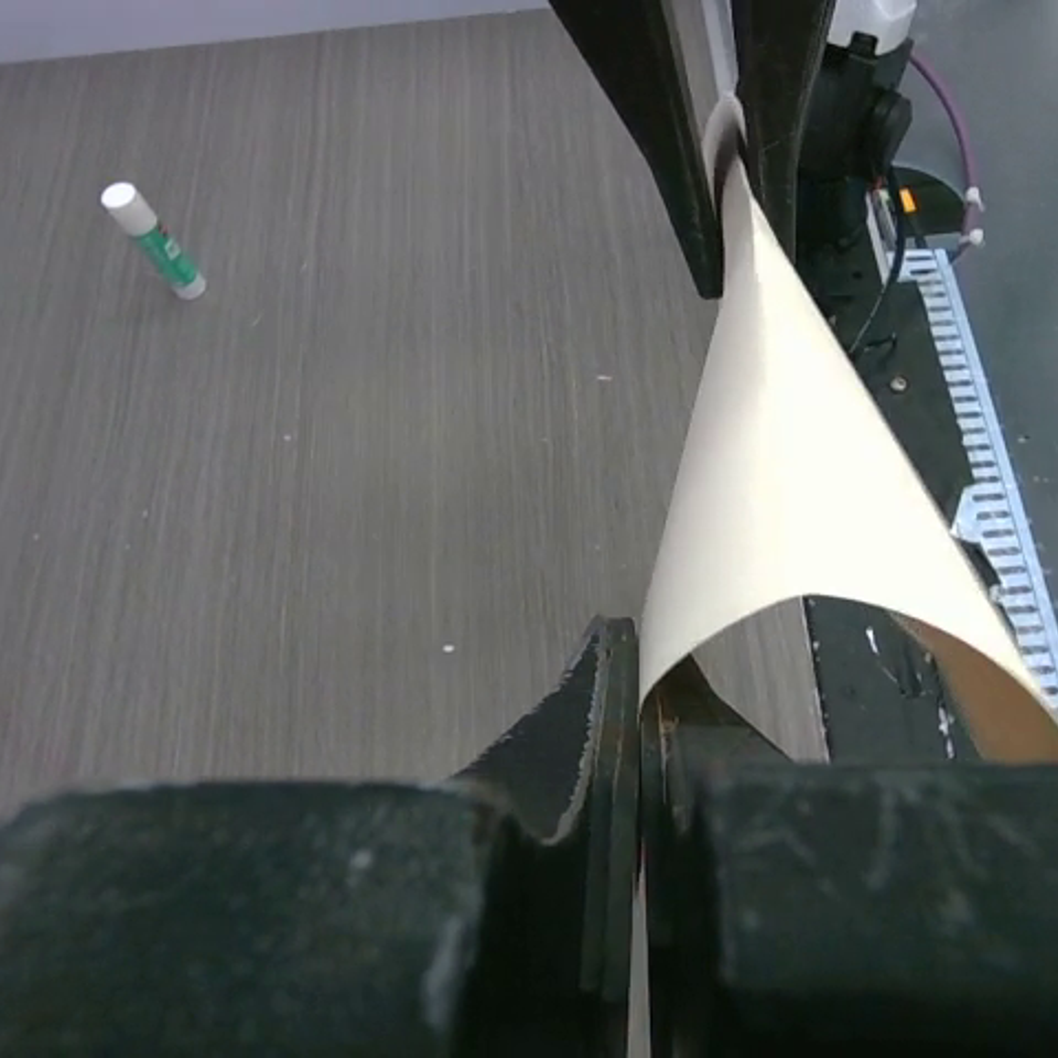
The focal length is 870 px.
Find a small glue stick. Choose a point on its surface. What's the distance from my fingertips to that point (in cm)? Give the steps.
Where the fingertips would meet: pixel (634, 640), depth ≈ 14.9 cm
Small glue stick: pixel (120, 199), depth ≈ 49.3 cm
Forward = object depth - fingertip depth = 49.3 - 14.9 = 34.4 cm
Right of the fingertips ≈ -30.4 cm
Down from the fingertips ≈ -21.1 cm
Total distance = √(forward² + right² + down²) = √(34.4² + (-30.4)² + (-21.1)²) = 50.5 cm
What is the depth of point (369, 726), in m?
0.443
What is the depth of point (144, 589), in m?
0.481
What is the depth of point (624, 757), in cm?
8.9
